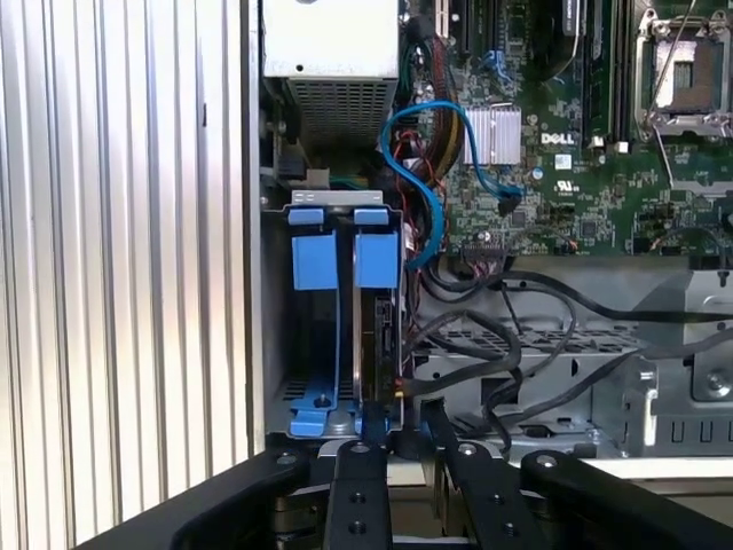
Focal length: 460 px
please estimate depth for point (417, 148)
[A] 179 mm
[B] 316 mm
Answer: B
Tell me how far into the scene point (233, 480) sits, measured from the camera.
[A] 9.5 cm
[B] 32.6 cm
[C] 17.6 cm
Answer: A
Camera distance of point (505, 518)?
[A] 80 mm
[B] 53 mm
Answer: A
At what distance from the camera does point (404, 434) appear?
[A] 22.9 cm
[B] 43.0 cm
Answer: A
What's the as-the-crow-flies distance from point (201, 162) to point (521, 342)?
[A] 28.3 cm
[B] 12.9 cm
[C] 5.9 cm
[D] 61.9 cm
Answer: A
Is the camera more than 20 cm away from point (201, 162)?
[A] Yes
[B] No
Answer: A
